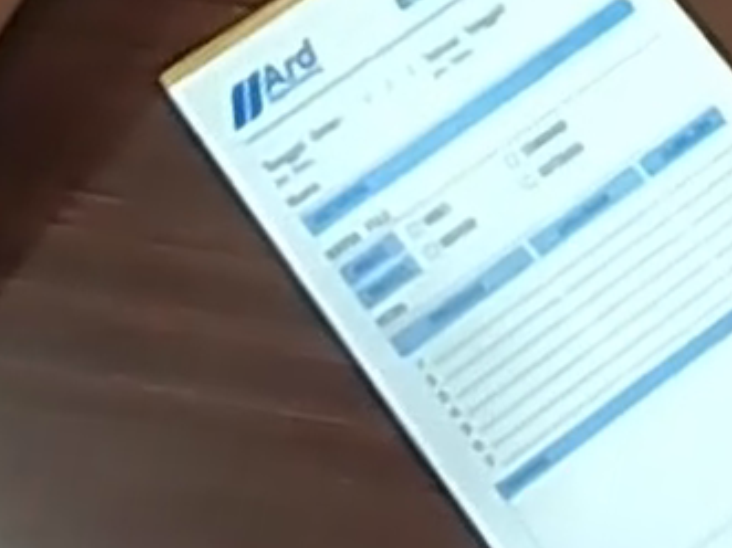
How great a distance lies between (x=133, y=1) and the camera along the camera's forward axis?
1.253 ft

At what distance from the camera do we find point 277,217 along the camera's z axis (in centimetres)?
37.0

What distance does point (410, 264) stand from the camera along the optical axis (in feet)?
1.202

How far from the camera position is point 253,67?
0.378m

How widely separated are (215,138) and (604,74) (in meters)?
0.089

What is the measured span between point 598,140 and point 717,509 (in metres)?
0.085

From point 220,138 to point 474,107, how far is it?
57 millimetres

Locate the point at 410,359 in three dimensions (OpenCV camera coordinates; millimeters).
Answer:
(10, 18, 361)

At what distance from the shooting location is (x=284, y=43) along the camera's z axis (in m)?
0.378

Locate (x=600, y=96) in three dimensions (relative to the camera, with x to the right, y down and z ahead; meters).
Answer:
(0.053, -0.040, 0.371)

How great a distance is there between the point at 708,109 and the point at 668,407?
67 mm

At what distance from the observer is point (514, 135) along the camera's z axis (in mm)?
372

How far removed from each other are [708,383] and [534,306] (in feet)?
0.136

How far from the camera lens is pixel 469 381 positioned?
1.181ft

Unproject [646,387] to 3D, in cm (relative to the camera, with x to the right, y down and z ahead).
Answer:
(6.1, 2.5, 35.8)

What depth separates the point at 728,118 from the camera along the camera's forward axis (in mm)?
367

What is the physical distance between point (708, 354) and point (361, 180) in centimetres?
8.6

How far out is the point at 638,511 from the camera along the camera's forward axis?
0.352 metres
